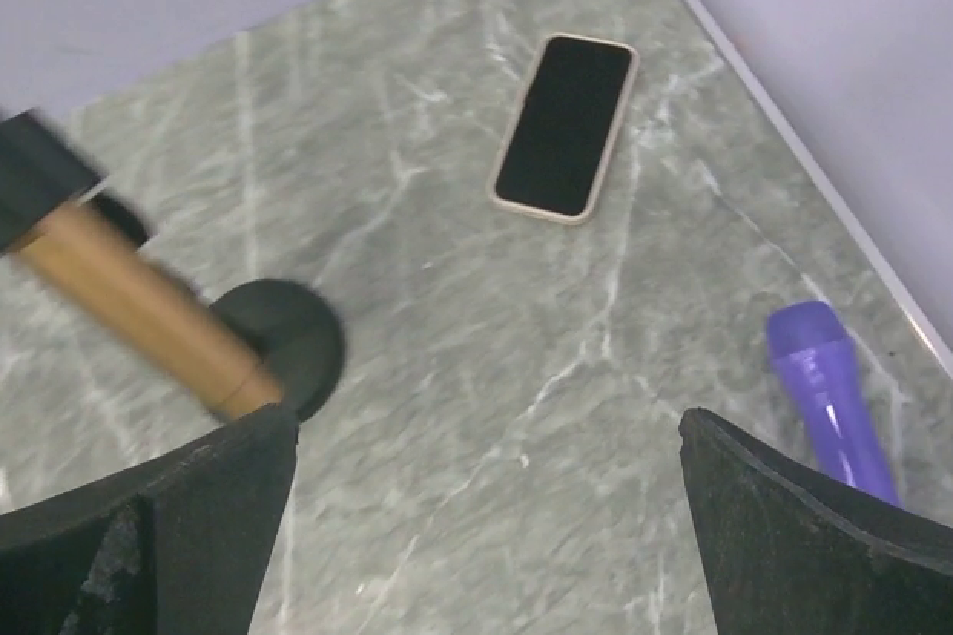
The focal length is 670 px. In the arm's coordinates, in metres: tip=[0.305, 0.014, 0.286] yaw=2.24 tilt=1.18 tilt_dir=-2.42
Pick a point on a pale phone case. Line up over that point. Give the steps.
Pale phone case: at (527, 209)
Spot straight below the gripper: (561, 499)
Error right in the image ≈ -0.018 m
Error up in the image ≈ 0.198 m
Image right, in the arm's axes = (cos(yaw), sin(yaw)) = (cos(2.24), sin(2.24)) = (-0.620, 0.784)
Image up, in the arm's axes = (-sin(yaw), cos(yaw)) = (-0.784, -0.620)
Move = error right × image right + error up × image up = -0.018 × (-0.620, 0.784) + 0.198 × (-0.784, -0.620) = (-0.144, -0.137) m
Target = tip + move = (0.305, 0.014) + (-0.144, -0.137) = (0.161, -0.123) m
Length of the move = √((-0.144)² + (-0.137)²) = 0.199 m
Lined up already (within 0.02 m)? 0.199 ≥ 0.02, so no
